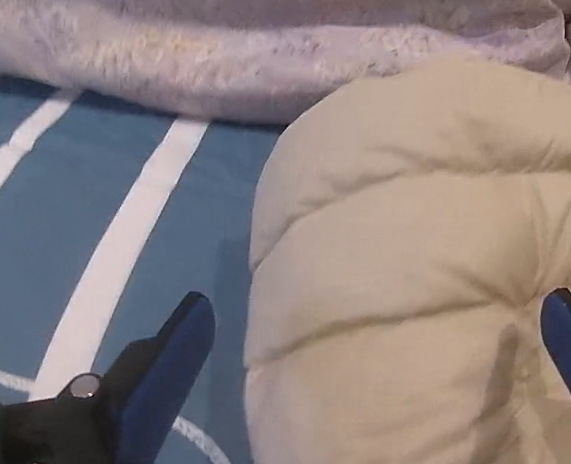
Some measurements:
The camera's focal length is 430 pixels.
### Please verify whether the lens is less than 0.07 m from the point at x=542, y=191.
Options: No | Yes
No

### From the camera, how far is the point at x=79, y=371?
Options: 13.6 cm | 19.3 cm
19.3 cm

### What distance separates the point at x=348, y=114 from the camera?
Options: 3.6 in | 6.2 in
6.2 in

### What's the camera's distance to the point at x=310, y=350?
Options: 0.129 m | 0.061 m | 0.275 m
0.129 m

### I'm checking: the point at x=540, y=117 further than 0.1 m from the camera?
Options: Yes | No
Yes

